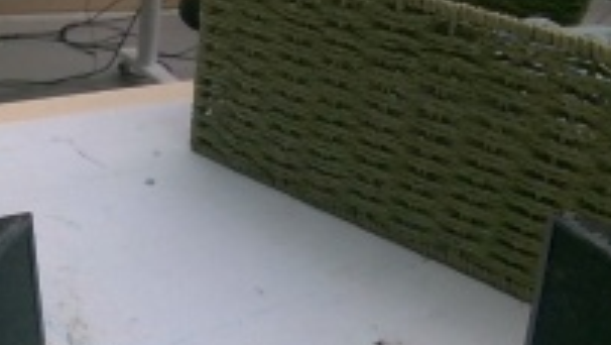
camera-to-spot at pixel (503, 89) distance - 0.295 m
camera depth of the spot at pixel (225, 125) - 0.372 m
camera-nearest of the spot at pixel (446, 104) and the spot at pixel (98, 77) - the spot at pixel (446, 104)
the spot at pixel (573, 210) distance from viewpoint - 0.297 m
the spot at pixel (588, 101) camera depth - 0.282 m
